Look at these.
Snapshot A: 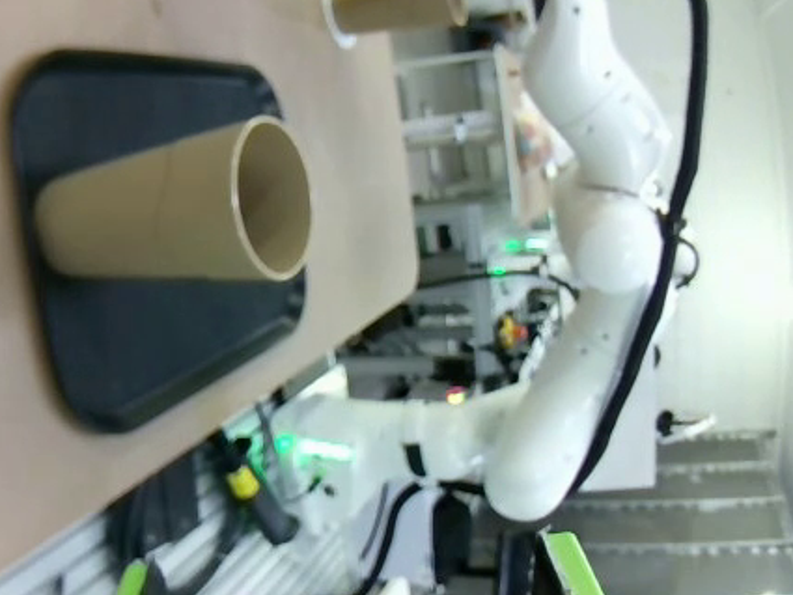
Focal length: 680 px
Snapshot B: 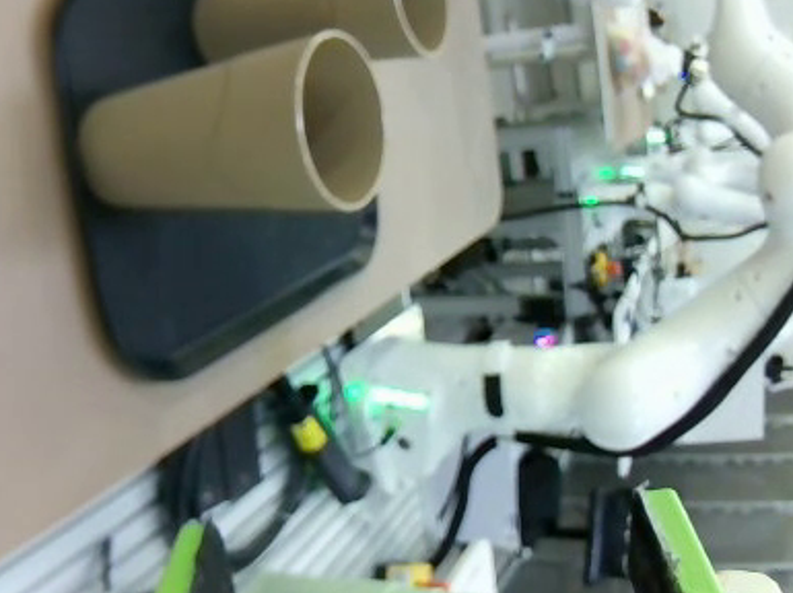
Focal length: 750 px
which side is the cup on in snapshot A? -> left
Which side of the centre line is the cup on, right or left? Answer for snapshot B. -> left
